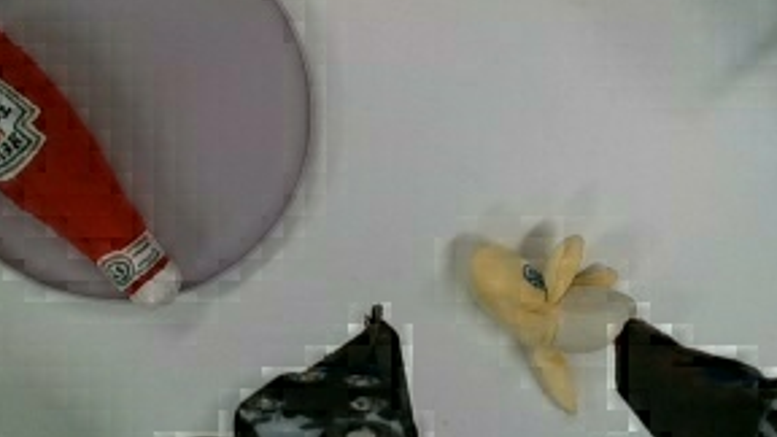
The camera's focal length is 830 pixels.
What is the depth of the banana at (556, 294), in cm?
53.6
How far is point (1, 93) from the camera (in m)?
0.455
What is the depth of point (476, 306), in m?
0.539
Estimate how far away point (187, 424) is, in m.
0.538
